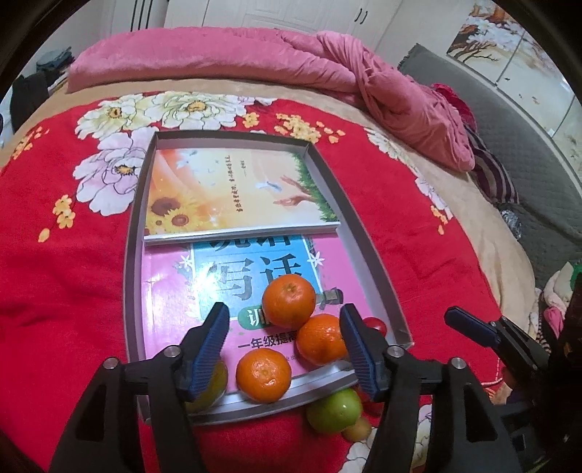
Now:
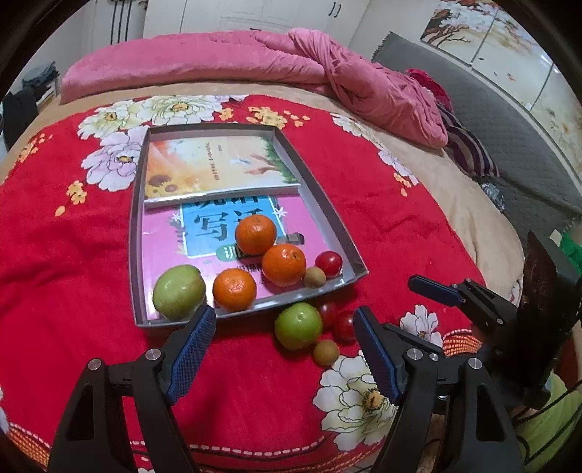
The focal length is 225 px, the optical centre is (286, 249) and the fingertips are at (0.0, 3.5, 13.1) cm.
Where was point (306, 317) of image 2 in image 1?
[347, 410]
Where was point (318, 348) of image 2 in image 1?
[351, 427]
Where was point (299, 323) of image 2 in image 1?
[339, 416]
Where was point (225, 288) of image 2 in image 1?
[252, 376]
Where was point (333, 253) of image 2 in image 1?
[378, 321]
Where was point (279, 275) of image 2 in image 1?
[318, 357]
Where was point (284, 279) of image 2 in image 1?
[324, 361]
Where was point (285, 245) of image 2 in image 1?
[324, 314]
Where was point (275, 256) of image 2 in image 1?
[314, 333]
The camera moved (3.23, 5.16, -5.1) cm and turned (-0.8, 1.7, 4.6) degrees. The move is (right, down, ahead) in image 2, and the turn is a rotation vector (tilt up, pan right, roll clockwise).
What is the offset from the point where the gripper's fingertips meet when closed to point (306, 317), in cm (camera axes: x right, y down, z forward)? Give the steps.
Match in image 1: (347, 410)
Lens distortion: too large to triangulate
Depth by eye ≈ 17.8 cm
Right of the camera ≈ 1.6 cm
Down from the camera ≈ 5.6 cm
From the fingertips = (right, down, depth) - fingertips = (1.6, 5.6, 17.8) - (0.0, 3.5, 13.1) = (1.6, 2.1, 4.7) cm
Is that point where the fingertips would close? no
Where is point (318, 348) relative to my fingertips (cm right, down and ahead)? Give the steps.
Match in image 1: (351, 427)
Lens distortion: too large to triangulate
Depth by eye ≈ 19.6 cm
Right of the camera ≈ 3.0 cm
Down from the camera ≈ 9.3 cm
From the fingertips = (right, down, depth) - fingertips = (3.0, 9.3, 19.6) - (0.0, 3.5, 13.1) = (3.0, 5.8, 6.5) cm
Is that point where the fingertips would close? no
